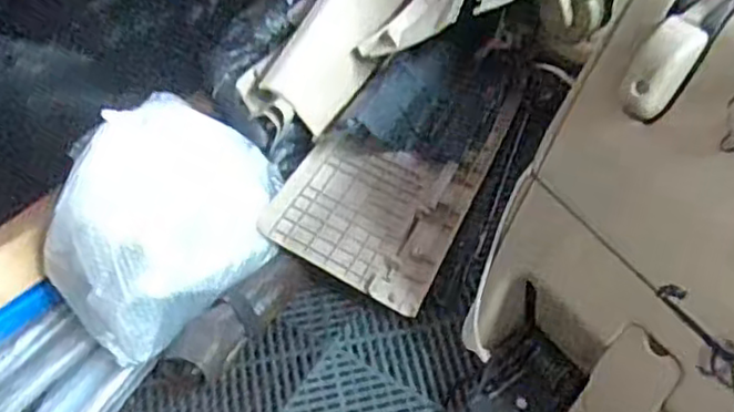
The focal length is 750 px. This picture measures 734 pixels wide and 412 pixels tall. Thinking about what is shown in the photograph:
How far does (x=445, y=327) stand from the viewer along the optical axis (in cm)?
95.9

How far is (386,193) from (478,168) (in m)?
0.141

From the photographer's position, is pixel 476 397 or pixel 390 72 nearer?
pixel 476 397

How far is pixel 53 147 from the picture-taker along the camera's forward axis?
3.746 ft

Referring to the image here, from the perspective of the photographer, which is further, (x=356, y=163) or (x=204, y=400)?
(x=356, y=163)

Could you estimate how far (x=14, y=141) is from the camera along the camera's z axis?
109.7cm

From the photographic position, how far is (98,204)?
2.773ft

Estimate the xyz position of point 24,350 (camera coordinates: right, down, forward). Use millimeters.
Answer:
(-443, 187, 976)

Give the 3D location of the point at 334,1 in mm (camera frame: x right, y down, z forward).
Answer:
(-49, -308, 1135)

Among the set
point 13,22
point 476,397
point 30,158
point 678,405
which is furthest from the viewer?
point 30,158

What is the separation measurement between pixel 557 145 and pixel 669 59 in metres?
0.143

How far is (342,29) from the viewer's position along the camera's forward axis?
1.138 metres

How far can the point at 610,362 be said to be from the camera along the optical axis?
0.707m

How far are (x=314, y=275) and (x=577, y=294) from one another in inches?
14.84

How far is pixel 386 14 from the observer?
1189 mm

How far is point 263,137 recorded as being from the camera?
1.057 meters

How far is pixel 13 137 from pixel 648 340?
0.898 meters

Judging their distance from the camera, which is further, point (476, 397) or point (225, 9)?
point (225, 9)

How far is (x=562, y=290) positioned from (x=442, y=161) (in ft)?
1.269

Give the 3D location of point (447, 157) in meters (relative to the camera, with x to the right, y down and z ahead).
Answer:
(0.118, -0.071, 1.108)

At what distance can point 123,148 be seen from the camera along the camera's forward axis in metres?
0.899

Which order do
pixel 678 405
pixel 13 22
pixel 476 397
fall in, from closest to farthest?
pixel 678 405
pixel 476 397
pixel 13 22

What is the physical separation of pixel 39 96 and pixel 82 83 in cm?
6.5
